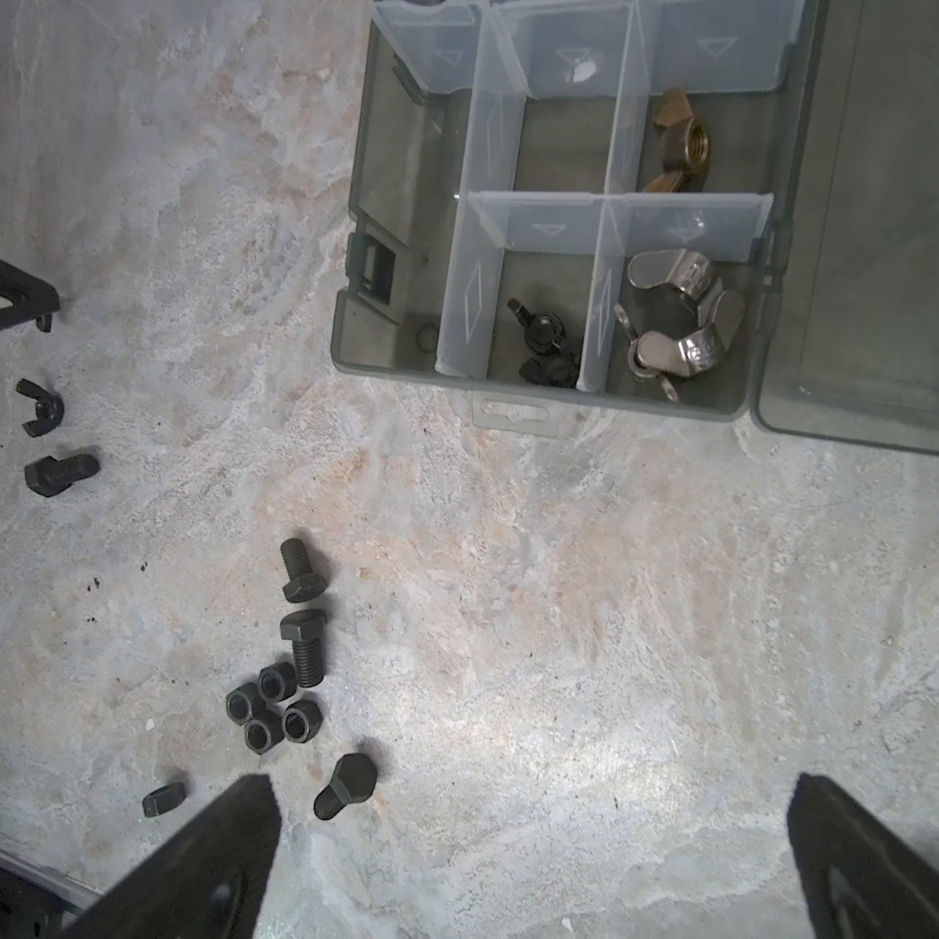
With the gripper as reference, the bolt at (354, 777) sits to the left.
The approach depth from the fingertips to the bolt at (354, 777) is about 14.7 centimetres.
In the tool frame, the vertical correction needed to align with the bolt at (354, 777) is 18.4 centimetres down.
